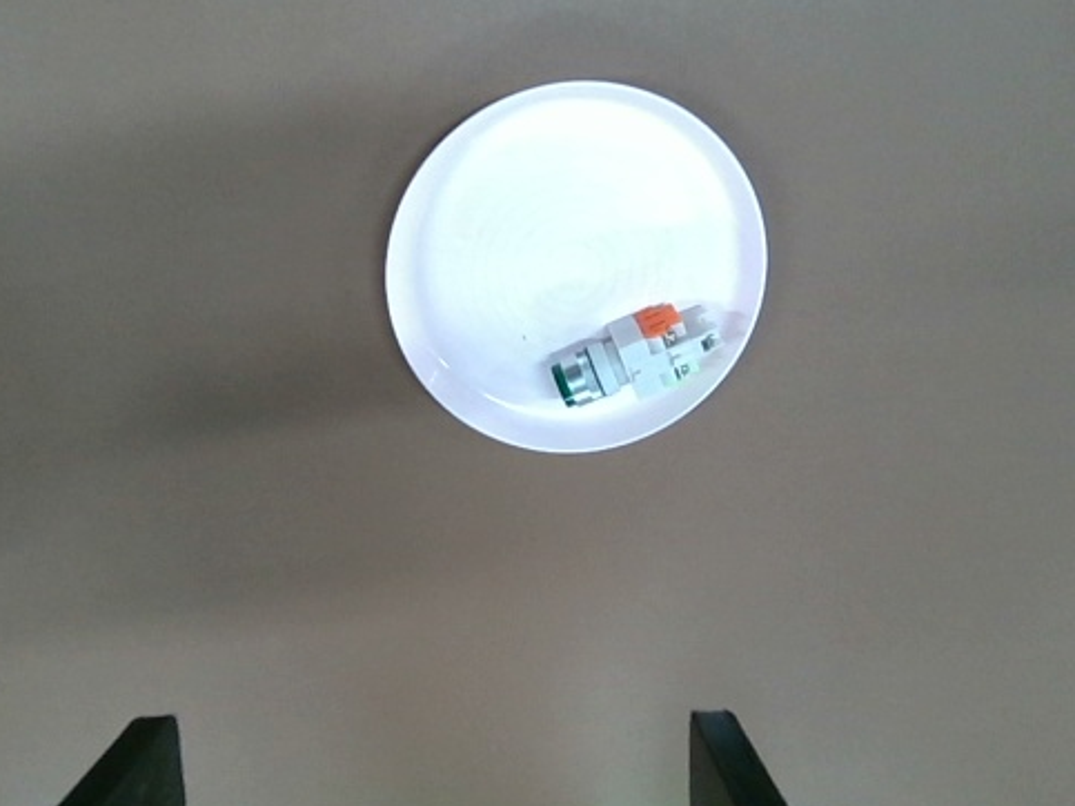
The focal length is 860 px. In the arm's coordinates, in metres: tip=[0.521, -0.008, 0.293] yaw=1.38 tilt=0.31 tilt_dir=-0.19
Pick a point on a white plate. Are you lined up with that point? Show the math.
White plate: pixel (579, 203)
Going straight down, the gripper lands at: (464, 290)
Gap right in the picture ≈ 0.056 m
Gap up in the picture ≈ 0.042 m
Picture right, in the arm's axes = (cos(yaw), sin(yaw)) = (cos(1.38), sin(1.38)) = (0.190, 0.982)
Picture up, in the arm's axes = (-sin(yaw), cos(yaw)) = (-0.982, 0.190)
Move = gap right × picture right + gap up × picture up = 0.056 × (0.190, 0.982) + 0.042 × (-0.982, 0.190) = (-0.031, 0.063) m
Goal = tip + move = (0.521, -0.008) + (-0.031, 0.063) = (0.490, 0.055) m
Distance to move = √((-0.031)² + 0.063²) = 0.070 m
Lined up (within 0.02 m)? 0.070 ≥ 0.02, so no
